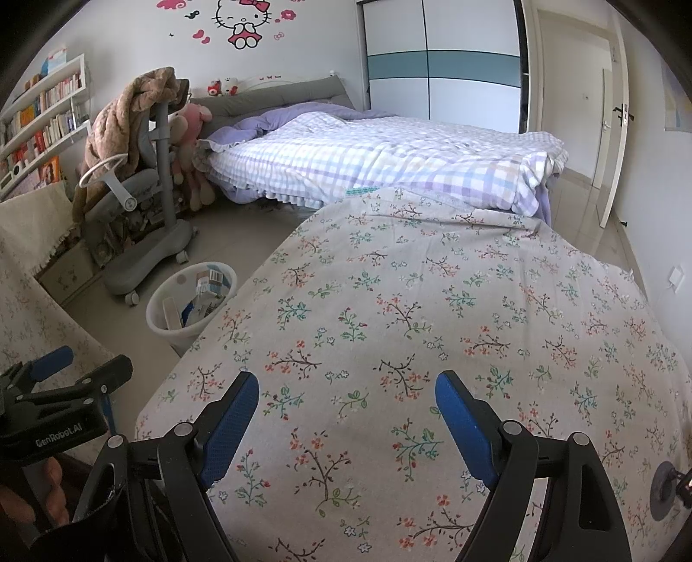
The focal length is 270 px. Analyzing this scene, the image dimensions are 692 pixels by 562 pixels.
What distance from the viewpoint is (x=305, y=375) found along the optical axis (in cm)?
26.5

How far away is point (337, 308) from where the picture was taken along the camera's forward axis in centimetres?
33.1

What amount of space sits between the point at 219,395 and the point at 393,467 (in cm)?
18.7

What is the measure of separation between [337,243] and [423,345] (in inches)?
9.60

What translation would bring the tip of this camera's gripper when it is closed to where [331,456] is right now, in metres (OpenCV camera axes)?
(-0.015, 0.092, 0.070)

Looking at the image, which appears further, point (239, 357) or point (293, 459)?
point (239, 357)

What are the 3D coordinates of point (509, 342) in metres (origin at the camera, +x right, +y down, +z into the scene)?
(0.187, 0.044, 0.268)

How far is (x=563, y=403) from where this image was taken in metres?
0.204

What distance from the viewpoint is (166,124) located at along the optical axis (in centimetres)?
86.1

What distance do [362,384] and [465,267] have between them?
24.4 cm

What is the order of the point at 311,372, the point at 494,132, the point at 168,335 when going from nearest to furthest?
the point at 311,372
the point at 168,335
the point at 494,132

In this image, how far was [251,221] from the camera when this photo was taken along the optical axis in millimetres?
1303

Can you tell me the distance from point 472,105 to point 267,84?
170.9cm

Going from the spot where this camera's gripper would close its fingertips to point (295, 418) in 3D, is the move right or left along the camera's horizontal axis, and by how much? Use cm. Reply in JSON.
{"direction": "left", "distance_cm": 5.0}

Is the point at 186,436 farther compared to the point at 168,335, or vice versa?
the point at 168,335

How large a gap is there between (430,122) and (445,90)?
0.872m

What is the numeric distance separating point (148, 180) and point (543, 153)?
4.511 ft

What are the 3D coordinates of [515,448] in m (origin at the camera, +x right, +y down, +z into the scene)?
(0.051, 0.044, 0.060)

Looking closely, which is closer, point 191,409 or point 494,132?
point 191,409

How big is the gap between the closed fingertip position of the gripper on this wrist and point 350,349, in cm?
15.6

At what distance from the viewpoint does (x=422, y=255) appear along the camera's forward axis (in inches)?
15.53

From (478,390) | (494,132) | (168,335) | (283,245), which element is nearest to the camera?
(478,390)

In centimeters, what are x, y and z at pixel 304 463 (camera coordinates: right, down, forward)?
(-3.7, 13.4, 19.5)

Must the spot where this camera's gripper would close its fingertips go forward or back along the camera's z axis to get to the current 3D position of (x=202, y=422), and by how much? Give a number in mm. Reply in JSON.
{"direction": "back", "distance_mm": 56}

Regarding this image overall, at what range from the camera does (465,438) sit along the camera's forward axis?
0.259ft

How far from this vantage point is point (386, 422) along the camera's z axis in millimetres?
219

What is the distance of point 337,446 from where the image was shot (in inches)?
8.07
